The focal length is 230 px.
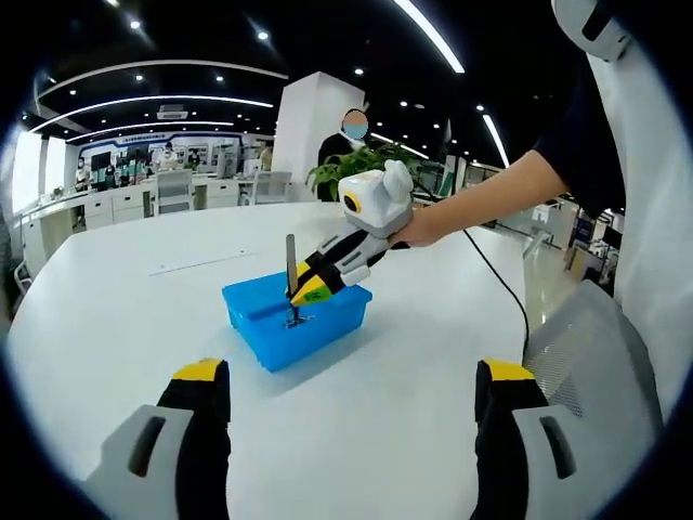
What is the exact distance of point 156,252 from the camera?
40.8 cm

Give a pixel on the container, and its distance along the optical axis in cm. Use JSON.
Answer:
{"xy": [284, 341], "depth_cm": 20.9}

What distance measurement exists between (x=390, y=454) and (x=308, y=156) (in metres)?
3.390

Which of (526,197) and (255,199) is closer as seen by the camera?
(526,197)

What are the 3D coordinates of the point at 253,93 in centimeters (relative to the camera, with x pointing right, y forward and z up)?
(-204.8, 354.1, 350.7)

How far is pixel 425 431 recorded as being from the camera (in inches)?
6.47

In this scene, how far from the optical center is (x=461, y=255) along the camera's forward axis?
29.57 inches

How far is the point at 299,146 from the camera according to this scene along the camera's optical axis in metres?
3.024

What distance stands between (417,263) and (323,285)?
0.401 meters

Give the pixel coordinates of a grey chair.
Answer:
[590, 347]

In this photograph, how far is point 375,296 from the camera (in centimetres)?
40.4

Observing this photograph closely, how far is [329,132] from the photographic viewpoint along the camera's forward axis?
123.20 inches

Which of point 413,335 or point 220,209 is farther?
point 220,209

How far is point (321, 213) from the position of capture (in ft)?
3.398

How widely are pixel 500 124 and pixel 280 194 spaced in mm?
4248

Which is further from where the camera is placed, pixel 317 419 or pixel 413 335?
pixel 413 335

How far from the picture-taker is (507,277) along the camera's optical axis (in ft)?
1.948

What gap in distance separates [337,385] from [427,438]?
0.356ft

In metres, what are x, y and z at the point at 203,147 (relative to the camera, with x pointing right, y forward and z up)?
(-3.713, 4.331, 2.819)
